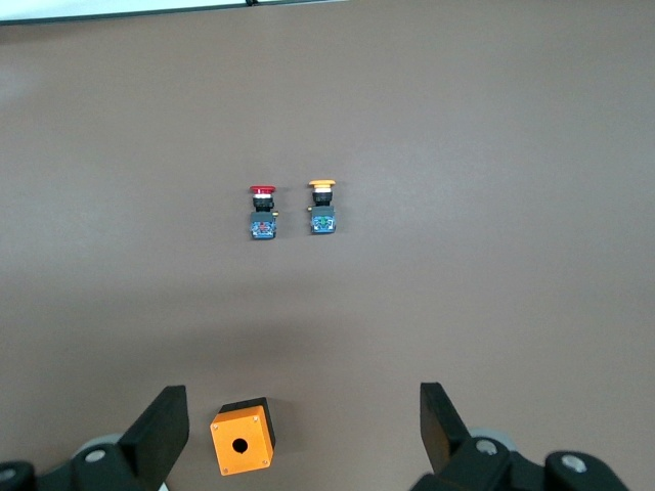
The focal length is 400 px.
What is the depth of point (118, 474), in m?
0.094
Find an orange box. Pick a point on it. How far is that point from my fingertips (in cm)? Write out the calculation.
Where the fingertips would meet: pixel (303, 391), depth ≈ 16.4 cm
Orange box: pixel (242, 429), depth ≈ 55.2 cm
Ahead = object depth - fingertip depth = 55.2 - 16.4 = 38.8 cm
Right of the fingertips ≈ -11.2 cm
Down from the fingertips ≈ 19.6 cm
Total distance = √(ahead² + right² + down²) = √(38.8² + (-11.2)² + 19.6²) = 44.9 cm
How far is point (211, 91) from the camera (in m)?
0.595
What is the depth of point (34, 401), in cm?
61.8
